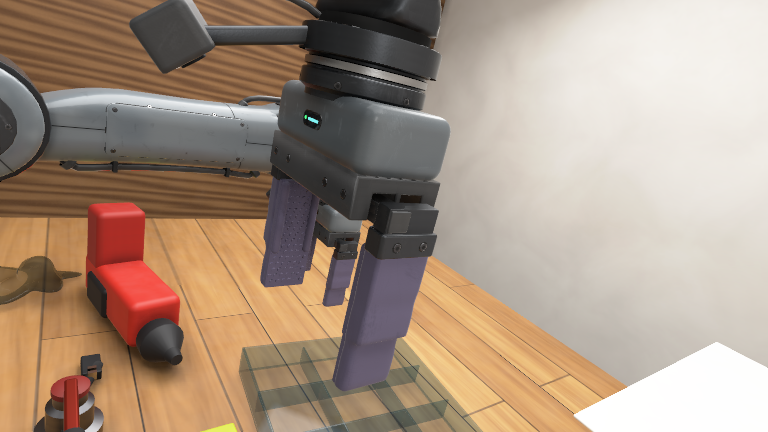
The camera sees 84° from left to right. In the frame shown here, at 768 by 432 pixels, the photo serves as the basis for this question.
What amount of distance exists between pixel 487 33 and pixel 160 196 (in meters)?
1.83

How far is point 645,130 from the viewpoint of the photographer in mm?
1638

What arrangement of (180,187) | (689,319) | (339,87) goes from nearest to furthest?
(339,87)
(689,319)
(180,187)

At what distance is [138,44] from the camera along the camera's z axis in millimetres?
1749

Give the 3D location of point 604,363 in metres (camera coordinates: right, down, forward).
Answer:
(0.904, 0.604, 1.751)

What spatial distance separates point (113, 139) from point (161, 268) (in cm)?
81.7

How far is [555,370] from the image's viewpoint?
1.06 metres

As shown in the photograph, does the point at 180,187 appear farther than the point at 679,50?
Yes

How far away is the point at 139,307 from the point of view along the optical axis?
0.76 metres

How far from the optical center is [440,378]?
927mm

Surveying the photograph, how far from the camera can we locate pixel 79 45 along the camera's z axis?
1.65 meters

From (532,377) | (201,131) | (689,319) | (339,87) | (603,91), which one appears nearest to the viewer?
(339,87)

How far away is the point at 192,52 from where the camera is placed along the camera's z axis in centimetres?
17.1

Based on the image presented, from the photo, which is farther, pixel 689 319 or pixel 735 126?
pixel 689 319

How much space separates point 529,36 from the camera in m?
2.05

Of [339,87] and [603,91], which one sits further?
[603,91]

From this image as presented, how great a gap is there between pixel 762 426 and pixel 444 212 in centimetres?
187.2

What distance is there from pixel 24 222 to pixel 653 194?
2.04 metres

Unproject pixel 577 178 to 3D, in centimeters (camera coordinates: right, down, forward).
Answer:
(83.8, -16.2, 185.1)

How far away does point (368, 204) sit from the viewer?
0.18 meters

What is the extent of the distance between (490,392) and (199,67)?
5.836 ft

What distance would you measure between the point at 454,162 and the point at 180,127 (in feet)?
6.96

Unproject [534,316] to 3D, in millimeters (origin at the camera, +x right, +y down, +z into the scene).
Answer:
(708, 473, 2011)
